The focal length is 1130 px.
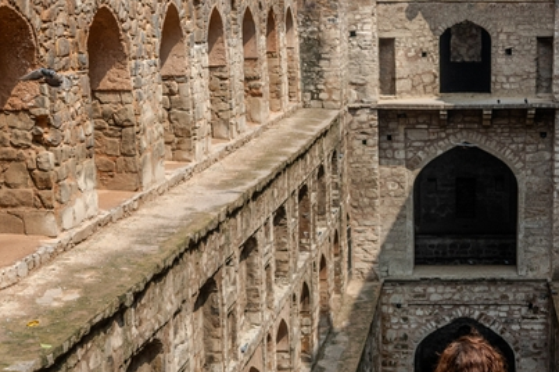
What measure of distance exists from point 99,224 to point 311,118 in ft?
28.5

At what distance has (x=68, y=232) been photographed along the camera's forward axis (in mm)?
8571

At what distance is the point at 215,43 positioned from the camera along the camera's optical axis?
13531mm

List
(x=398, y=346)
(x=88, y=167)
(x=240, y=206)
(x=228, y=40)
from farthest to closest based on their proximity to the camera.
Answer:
(x=398, y=346) → (x=228, y=40) → (x=240, y=206) → (x=88, y=167)

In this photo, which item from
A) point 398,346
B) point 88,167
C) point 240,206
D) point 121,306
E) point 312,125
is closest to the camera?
point 121,306

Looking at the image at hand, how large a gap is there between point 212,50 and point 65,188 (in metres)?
5.19

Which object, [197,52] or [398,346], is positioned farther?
[398,346]

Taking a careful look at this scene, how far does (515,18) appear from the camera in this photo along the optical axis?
1938 cm

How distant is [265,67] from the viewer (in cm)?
1584

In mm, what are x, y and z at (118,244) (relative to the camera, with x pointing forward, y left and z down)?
(8694, 1196, 450)

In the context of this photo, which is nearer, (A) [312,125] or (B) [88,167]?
(B) [88,167]

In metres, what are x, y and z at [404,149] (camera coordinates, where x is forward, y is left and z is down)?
(19.60, -2.17, -0.64)

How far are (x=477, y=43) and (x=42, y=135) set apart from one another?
16466 mm

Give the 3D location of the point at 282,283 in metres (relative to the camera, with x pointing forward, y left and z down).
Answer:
(13.91, -0.04, 1.20)

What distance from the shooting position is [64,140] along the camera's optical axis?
342 inches

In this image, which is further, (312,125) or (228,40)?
(312,125)

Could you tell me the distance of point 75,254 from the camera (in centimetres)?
842

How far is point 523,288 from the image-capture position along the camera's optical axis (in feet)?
63.2

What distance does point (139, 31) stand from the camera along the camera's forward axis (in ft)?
34.4

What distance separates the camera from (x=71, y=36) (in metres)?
8.97

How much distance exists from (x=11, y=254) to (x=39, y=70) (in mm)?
1350

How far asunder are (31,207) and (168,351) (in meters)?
1.46

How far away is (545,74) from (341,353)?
675 cm
